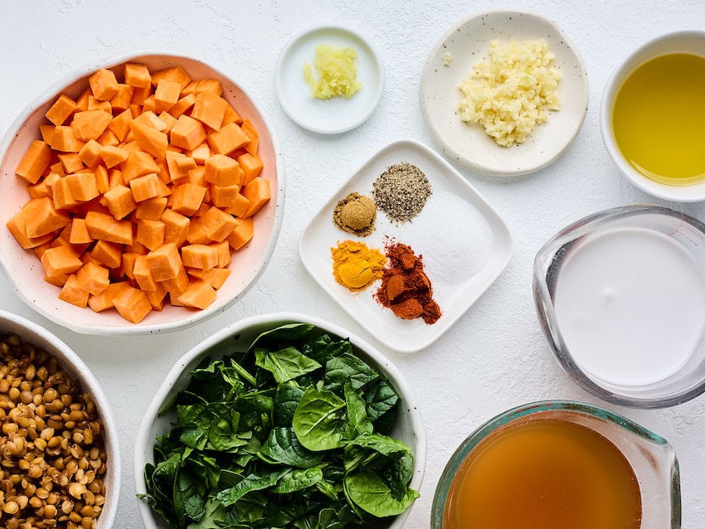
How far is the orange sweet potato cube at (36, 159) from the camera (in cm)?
64.7
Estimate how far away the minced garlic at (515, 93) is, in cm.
68.5
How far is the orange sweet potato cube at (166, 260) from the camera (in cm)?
63.7
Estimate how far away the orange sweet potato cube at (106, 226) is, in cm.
64.2
